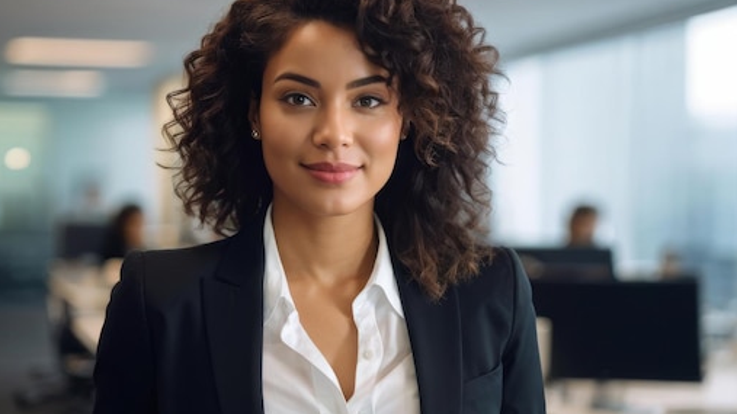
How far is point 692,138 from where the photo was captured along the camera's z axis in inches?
352

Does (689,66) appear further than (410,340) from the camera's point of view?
Yes

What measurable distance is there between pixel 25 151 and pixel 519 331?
16.0 m

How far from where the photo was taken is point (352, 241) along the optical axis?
66.5 inches

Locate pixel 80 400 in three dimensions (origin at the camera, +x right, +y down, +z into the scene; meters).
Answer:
(-2.20, 1.48, 8.97)

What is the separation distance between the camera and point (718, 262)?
8.79 meters

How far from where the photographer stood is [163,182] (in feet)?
50.5

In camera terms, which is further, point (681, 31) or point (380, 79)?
point (681, 31)

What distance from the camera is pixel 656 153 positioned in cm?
947

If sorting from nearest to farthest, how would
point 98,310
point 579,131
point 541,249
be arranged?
point 541,249 < point 98,310 < point 579,131

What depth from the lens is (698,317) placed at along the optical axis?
4273 millimetres

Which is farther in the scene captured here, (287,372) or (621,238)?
(621,238)

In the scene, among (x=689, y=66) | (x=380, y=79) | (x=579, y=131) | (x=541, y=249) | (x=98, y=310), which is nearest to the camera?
(x=380, y=79)

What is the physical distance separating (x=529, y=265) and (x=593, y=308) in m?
1.59

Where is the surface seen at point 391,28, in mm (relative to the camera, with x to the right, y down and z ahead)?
(31, -237, 1562)

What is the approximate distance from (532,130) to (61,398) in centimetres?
549

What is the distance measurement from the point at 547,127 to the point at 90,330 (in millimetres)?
6596

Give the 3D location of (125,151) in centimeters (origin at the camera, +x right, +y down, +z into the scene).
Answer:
(-360, -82, 1741)

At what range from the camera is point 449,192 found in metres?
1.75

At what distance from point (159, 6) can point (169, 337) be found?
23.9 ft

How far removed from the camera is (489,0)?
8250 millimetres

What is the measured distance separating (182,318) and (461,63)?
524 mm

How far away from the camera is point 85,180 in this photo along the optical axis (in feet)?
55.9
